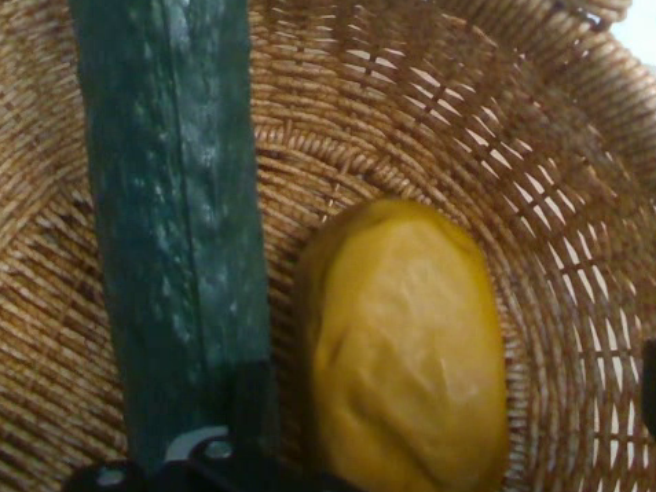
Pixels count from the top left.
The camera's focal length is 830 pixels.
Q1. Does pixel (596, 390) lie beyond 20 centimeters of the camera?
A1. yep

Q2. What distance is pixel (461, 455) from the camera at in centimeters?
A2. about 20.2 centimeters

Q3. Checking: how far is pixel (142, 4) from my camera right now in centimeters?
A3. about 17.2 centimeters

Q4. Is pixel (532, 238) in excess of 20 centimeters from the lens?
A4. yep

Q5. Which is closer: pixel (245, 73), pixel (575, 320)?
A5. pixel (245, 73)

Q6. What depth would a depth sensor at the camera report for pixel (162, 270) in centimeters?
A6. about 18.1 centimeters

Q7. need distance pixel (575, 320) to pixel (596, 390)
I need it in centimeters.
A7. about 2.0 centimeters

